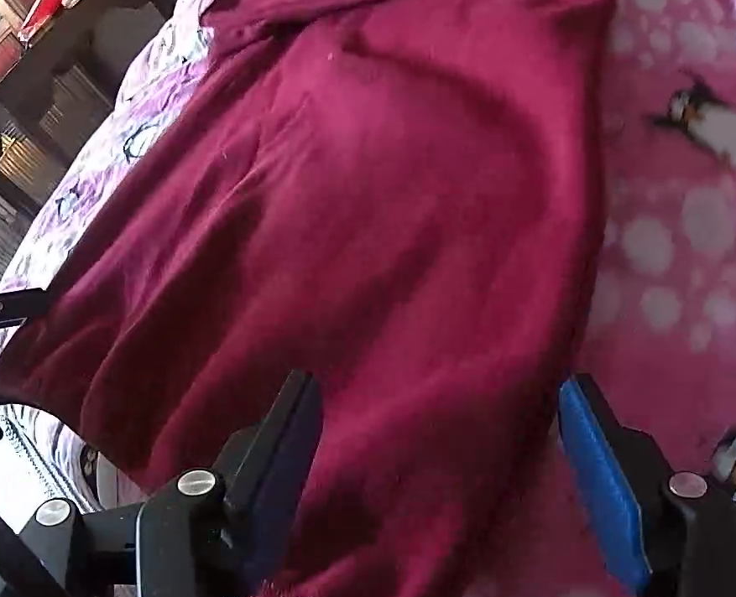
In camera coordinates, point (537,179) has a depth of 17.4 centimetres.
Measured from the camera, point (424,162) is 21.0 centimetres away.
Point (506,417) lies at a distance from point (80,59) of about 287.8 centimetres.
